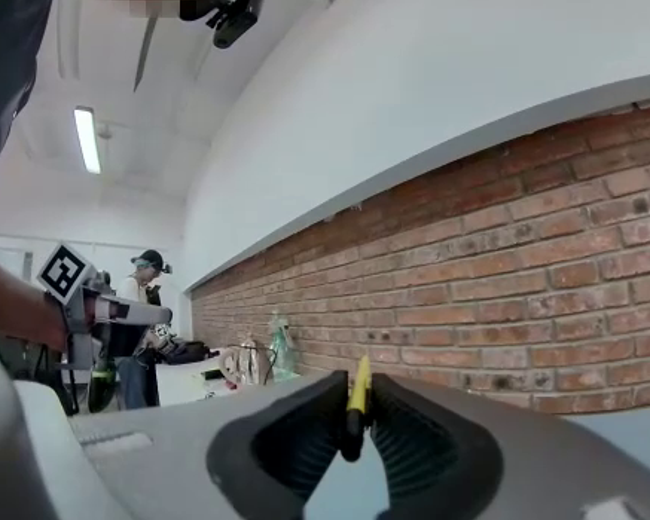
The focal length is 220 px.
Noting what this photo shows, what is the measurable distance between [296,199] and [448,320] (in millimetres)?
668

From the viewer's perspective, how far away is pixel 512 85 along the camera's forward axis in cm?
30.2

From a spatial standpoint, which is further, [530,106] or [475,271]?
[475,271]

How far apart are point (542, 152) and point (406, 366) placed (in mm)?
678

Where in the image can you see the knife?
(357, 395)

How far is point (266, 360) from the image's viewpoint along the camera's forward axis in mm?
856

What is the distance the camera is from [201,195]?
245.1 centimetres

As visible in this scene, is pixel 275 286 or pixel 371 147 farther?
pixel 275 286

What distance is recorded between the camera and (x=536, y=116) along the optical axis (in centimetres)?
29.8

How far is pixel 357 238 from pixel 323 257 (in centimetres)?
19.4

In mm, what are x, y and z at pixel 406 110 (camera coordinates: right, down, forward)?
(202, -394, 503)

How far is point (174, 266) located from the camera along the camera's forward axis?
10.678ft

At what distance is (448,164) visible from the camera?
0.54 metres

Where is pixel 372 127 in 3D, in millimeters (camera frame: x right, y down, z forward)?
(128, -387, 590)

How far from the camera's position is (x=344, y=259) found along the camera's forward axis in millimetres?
829

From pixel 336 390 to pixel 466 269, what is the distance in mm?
531

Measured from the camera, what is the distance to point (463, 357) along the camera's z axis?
476 millimetres

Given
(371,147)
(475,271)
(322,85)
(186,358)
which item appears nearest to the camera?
(475,271)
